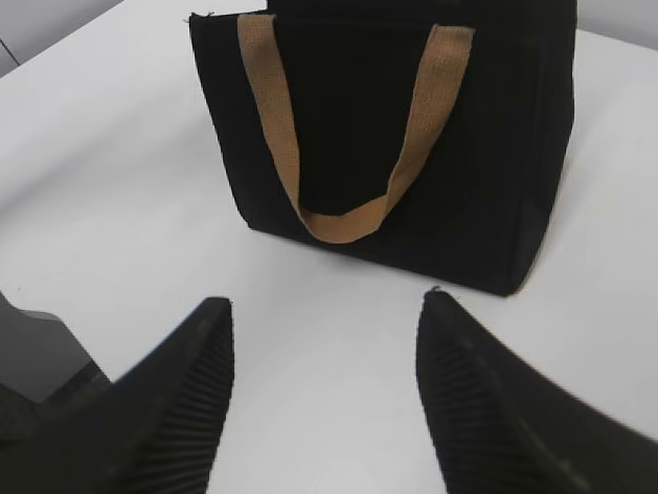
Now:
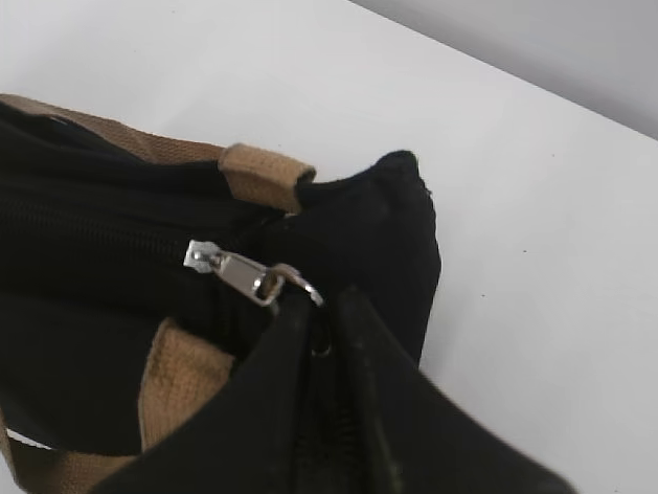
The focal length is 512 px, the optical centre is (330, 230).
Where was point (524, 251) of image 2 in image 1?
[639, 136]
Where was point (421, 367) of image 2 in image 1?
[557, 202]
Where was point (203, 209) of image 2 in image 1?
out of view
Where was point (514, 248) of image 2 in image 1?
[630, 134]
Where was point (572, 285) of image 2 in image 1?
out of view
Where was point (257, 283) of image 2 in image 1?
out of view
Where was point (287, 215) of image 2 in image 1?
out of view
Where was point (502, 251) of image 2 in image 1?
[621, 136]
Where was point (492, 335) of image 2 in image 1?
[614, 183]
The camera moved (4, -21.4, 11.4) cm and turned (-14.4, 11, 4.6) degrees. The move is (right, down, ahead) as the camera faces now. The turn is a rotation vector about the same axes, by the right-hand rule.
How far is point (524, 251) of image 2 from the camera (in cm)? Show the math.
Match in image 1: (639, 136)
Lens distortion: small
With the camera's turn undone = (639, 136) rotated by (14.4, -11, -4.6) degrees = (523, -12)
Shift in y = -12 - 251 = -263 px
Pixels from centre = -12 - 230 = -242 px
Depth = (focal length × move down - pixels from centre × move ahead) / shift = (512 × (-21.4) - (-242) × 11.4) / (-263) = (-10956.8 - (-2758.8)) / (-263) = -8198 / (-263) = 31.2 cm
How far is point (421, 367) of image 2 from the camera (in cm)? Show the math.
Match in image 1: (557, 202)
Lens distortion: small
With the camera's turn undone = (557, 202) rotated by (14.4, -11, -4.6) degrees = (447, 60)
Shift in y = 60 - 367 = -307 px
Pixels from centre = 60 - 230 = -170 px
Depth = (focal length × move down - pixels from centre × move ahead) / shift = (512 × (-21.4) - (-170) × 11.4) / (-307) = (-10956.8 - (-1938)) / (-307) = -9018.8 / (-307) = 29.4 cm
